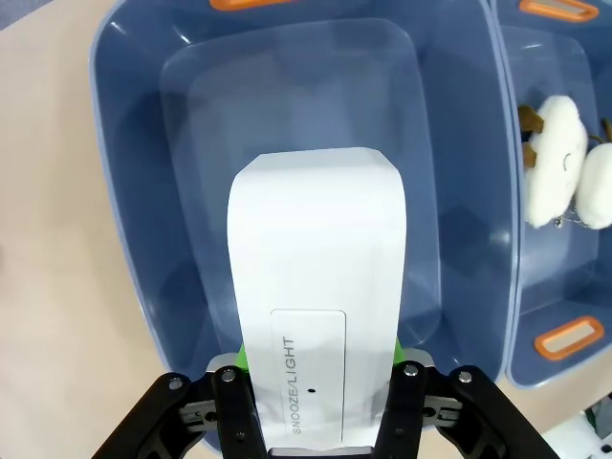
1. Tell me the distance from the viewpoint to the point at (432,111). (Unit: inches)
8.5 inches
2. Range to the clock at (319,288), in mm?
86 millimetres
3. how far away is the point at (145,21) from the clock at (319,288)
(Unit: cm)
16.0 centimetres
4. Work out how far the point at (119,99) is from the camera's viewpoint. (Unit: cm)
14.9 centimetres
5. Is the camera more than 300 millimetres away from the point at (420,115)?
no
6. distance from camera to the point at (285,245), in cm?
8.2 centimetres
